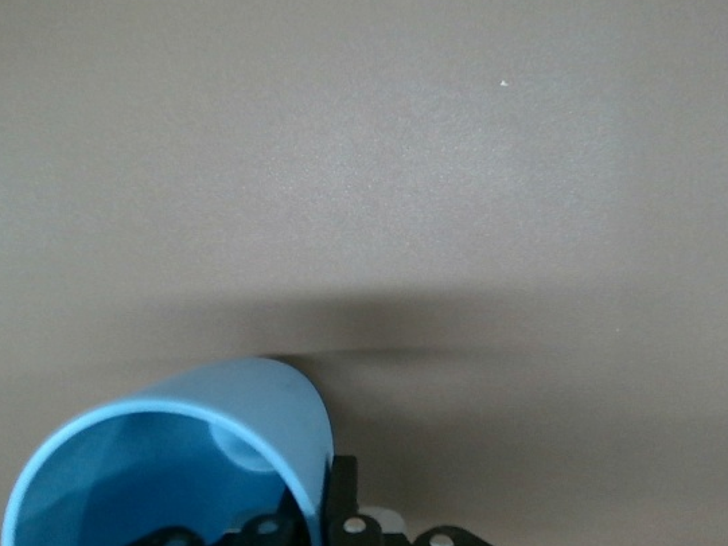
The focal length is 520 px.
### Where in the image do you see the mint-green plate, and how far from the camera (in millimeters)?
no mint-green plate visible

